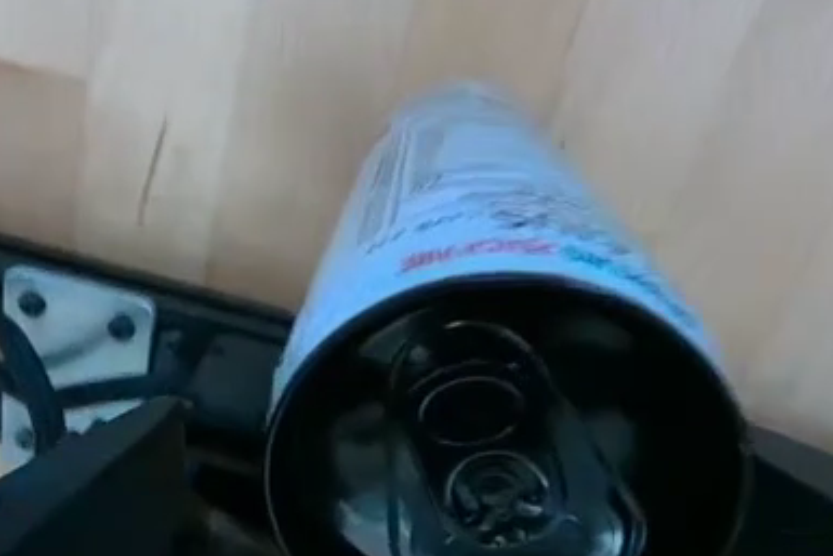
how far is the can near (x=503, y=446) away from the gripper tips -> 2.9 cm
